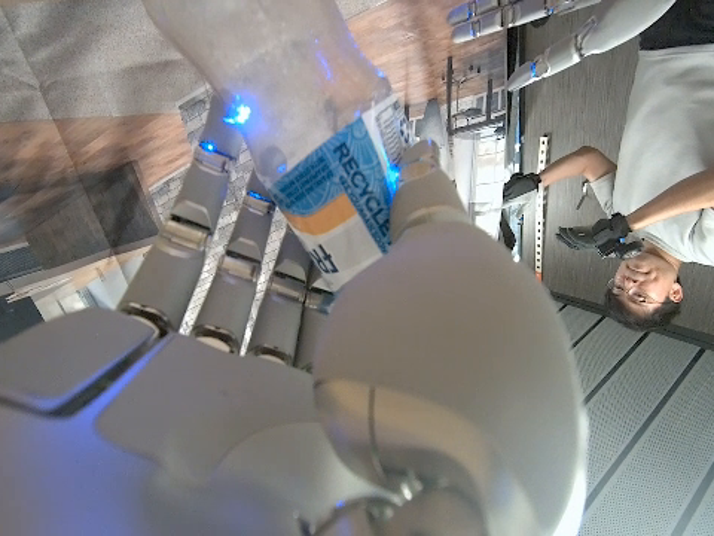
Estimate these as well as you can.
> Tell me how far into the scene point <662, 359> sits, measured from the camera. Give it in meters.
Estimated at 1.652 meters.
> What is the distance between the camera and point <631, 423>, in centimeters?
The depth is 141.5 centimeters.
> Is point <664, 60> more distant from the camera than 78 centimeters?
Yes.
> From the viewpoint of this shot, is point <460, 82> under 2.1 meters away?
Yes.
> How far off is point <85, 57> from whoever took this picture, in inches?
Depth: 17.0 inches.
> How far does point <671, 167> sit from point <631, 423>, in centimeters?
Approximately 95.1 centimeters.
